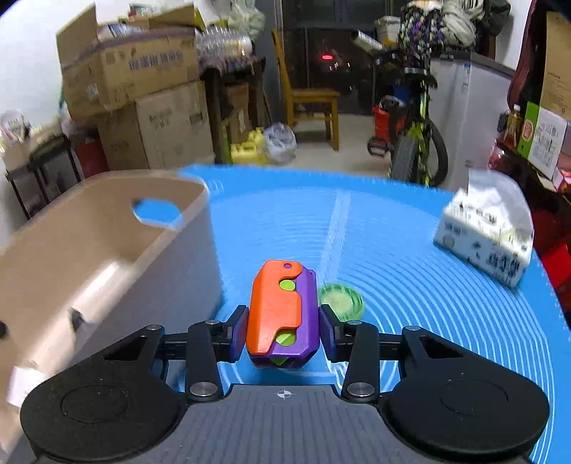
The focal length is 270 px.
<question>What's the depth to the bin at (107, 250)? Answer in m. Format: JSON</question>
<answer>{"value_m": 0.293}</answer>
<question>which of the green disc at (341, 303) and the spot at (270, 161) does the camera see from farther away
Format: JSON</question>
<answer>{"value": "spot at (270, 161)"}</answer>
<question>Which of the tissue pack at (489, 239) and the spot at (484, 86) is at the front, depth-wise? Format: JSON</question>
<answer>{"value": "tissue pack at (489, 239)"}</answer>
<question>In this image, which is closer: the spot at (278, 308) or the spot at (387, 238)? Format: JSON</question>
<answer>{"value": "spot at (278, 308)"}</answer>
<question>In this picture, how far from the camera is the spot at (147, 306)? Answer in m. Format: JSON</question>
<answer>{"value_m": 0.142}</answer>
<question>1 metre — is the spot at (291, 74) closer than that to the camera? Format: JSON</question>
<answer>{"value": false}</answer>
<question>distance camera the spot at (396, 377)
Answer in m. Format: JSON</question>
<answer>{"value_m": 0.190}</answer>
